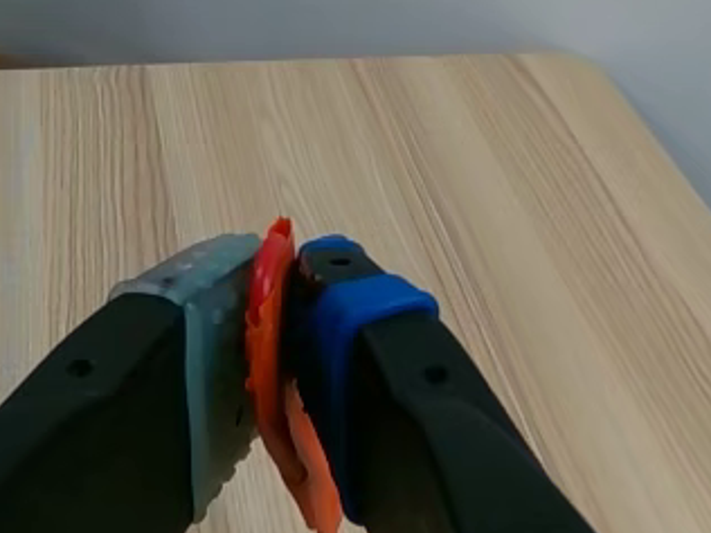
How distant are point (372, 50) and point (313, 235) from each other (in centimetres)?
32.9

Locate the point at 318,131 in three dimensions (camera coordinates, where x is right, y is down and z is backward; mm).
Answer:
(-28, -101, -658)

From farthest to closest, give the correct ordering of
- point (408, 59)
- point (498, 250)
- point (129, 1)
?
point (129, 1) > point (408, 59) > point (498, 250)

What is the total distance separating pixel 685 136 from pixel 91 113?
513 millimetres

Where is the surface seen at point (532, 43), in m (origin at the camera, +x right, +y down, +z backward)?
(0.159, -0.200, -0.786)

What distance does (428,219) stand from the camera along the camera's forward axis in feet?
1.99

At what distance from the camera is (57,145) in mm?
609

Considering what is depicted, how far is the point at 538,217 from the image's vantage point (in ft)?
2.05

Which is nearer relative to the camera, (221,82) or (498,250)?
(498,250)

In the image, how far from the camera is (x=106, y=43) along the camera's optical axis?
0.95m

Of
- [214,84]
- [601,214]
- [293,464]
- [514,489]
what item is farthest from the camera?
[214,84]

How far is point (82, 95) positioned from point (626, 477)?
45.8cm

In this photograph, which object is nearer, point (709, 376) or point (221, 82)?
point (709, 376)

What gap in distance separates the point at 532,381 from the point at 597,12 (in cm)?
37.9

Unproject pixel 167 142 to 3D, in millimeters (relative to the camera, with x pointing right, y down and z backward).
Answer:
(-133, -88, -626)

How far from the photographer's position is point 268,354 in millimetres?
118

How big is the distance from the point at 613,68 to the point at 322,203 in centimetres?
33.1

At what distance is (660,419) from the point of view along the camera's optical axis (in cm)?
51.6

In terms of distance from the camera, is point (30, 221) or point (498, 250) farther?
point (498, 250)

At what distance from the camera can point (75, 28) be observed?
0.95 m

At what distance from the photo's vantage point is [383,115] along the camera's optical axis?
682 millimetres

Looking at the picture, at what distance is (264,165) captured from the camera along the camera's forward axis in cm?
62.3

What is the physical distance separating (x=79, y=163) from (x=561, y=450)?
0.36 meters
